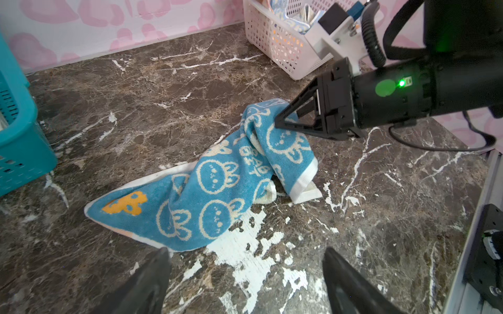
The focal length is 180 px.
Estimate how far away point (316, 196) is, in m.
0.31
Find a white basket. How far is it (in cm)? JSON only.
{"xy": [282, 43], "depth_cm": 39.1}
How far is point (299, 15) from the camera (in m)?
0.56
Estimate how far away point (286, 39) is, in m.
0.38
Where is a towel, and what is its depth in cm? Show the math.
Position in the image: (175, 208)
Edges: (105, 227), (307, 141)
Size in pixels = √((307 − 105)² + (227 − 141)²) = 220 px
Physical size ≈ 29.1 cm
Depth = focal length × physical size ÷ size in pixels = 180 × 29.1 ÷ 220 = 23.8 cm
